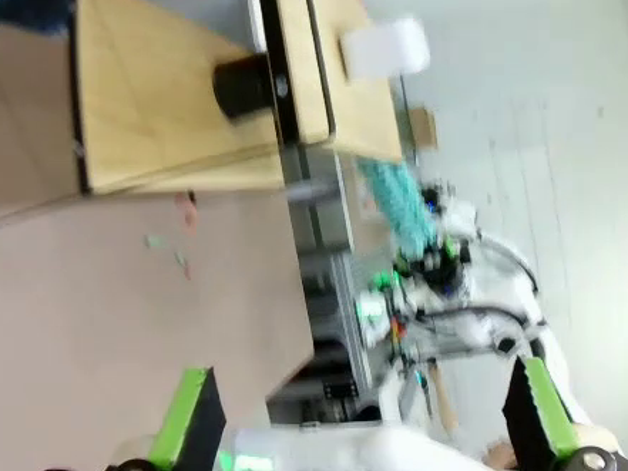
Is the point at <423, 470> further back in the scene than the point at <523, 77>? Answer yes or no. No
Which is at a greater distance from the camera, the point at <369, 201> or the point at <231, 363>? The point at <369, 201>
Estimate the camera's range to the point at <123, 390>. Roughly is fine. 58 centimeters
